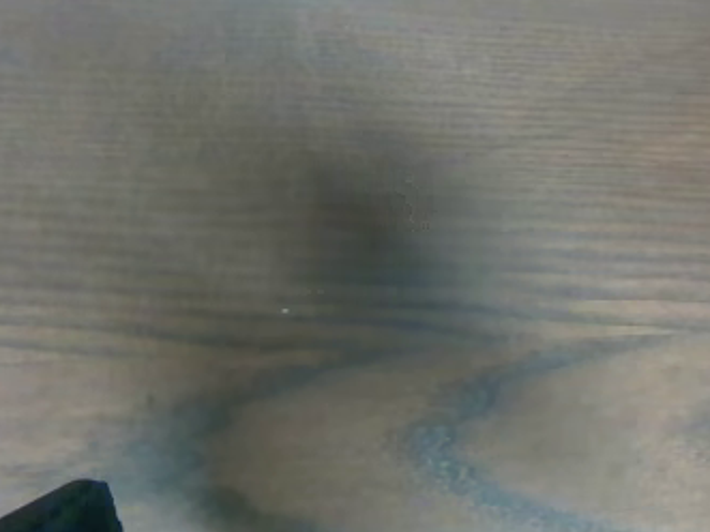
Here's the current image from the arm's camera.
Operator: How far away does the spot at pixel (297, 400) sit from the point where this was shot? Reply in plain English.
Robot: Approximately 24.2 cm.
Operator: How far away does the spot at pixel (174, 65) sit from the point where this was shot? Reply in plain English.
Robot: Approximately 28.6 cm.
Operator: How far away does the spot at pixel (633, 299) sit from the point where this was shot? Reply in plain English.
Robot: Approximately 25.5 cm.
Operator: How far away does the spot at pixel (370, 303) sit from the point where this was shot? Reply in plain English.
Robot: Approximately 25.3 cm.
